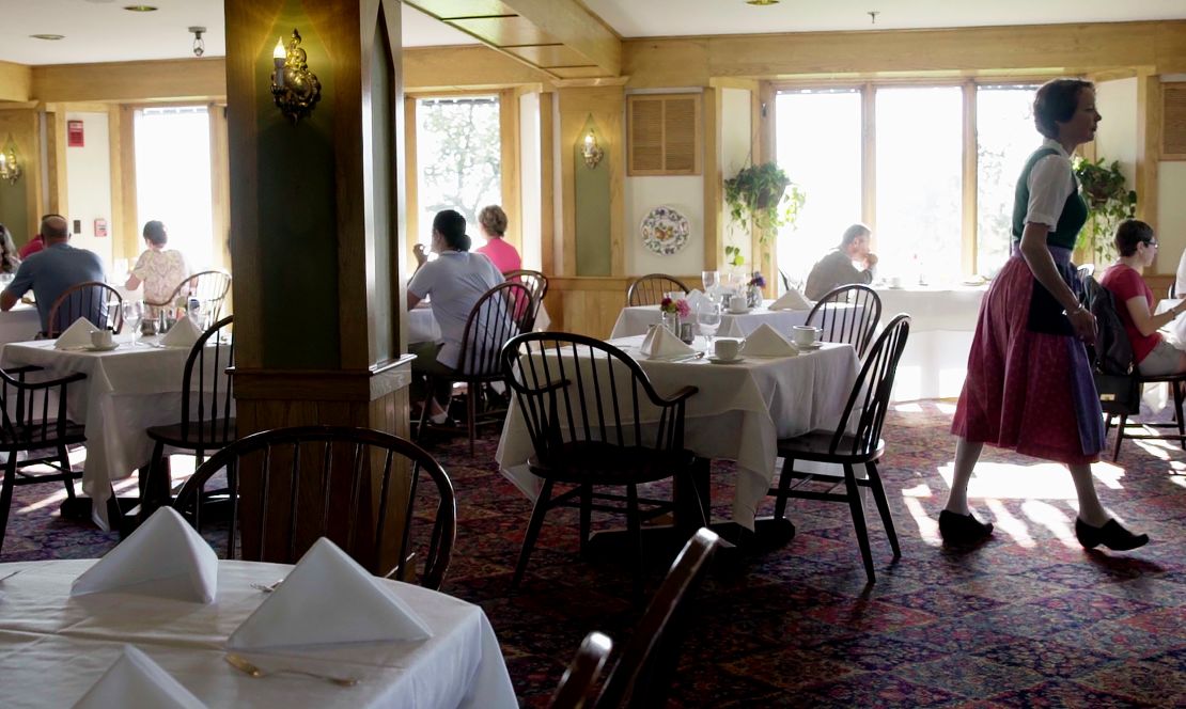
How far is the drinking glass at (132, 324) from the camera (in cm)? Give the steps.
Edge pixels: (132, 299), (131, 344)
True size ≈ 19.4 cm
Apparent size = √((132 − 131)² + (344 − 299)²) = 45 px
Focal length ≈ 1200 px
Distance = focal length × true size / apparent size = 1200 × 19.4 / 45 = 517.3 cm
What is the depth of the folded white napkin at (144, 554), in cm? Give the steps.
Edge pixels: (72, 582), (217, 590)
True size ≈ 19.7 cm
Apparent size = √((217 − 72)² + (590 − 582)²) = 145 px
Distance = focal length × true size / apparent size = 1200 × 19.7 / 145 = 163.0 cm
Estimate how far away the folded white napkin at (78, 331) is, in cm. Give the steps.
Edge pixels: (54, 341), (91, 341)
True size ≈ 15.2 cm
Apparent size = 91 − 54 = 37 px
Distance = focal length × true size / apparent size = 1200 × 15.2 / 37 = 493.0 cm
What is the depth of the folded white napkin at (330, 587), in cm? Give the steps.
Edge pixels: (228, 645), (431, 632)
True size ≈ 24.4 cm
Apparent size = √((431 − 228)² + (645 − 632)²) = 203 px
Distance = focal length × true size / apparent size = 1200 × 24.4 / 203 = 144.2 cm
